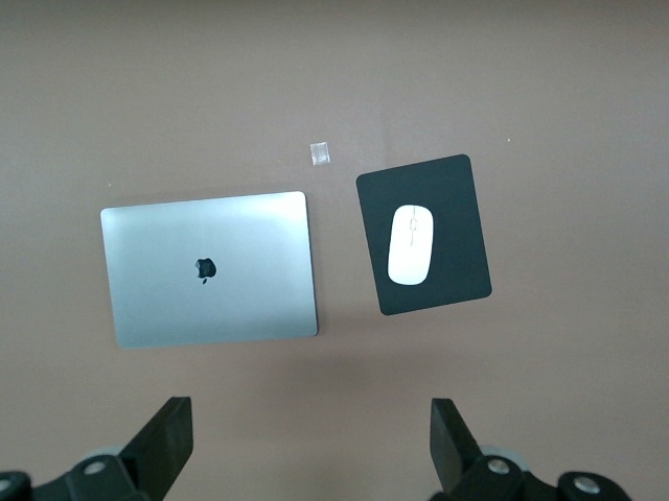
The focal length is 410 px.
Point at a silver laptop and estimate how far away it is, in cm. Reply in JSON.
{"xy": [214, 270], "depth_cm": 58.7}
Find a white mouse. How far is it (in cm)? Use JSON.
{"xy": [410, 255], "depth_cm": 58.3}
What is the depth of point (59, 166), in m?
0.596
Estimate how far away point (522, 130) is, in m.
0.561
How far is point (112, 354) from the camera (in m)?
0.619
